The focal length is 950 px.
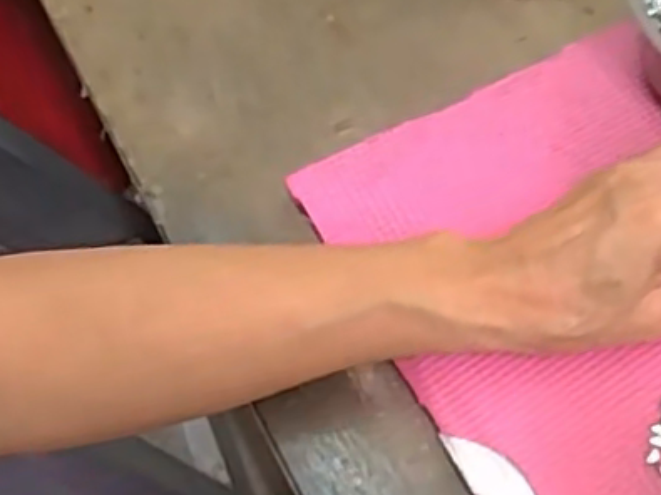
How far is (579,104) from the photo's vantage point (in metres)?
0.442

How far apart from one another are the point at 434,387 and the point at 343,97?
15.9 cm

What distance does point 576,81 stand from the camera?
0.449 m

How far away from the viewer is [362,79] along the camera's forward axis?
0.472 meters

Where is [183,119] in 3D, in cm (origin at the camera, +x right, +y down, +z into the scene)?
(-6.8, -6.1, 47.5)

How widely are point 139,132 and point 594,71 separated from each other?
220mm

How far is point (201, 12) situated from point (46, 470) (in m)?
0.375

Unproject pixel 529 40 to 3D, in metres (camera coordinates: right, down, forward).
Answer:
(0.102, -0.106, 0.477)

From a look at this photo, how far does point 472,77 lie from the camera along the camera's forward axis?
0.462m

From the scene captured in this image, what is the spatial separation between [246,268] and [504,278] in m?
0.097

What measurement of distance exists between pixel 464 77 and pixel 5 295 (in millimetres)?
230

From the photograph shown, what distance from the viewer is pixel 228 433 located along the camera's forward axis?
109.2 cm

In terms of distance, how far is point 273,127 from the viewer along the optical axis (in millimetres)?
468

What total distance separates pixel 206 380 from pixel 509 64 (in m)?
0.219

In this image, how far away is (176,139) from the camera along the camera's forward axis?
47.1cm

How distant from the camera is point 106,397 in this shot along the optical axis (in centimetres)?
36.2

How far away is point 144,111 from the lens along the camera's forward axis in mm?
479

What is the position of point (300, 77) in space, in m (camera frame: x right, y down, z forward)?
(-0.013, -0.084, 0.479)
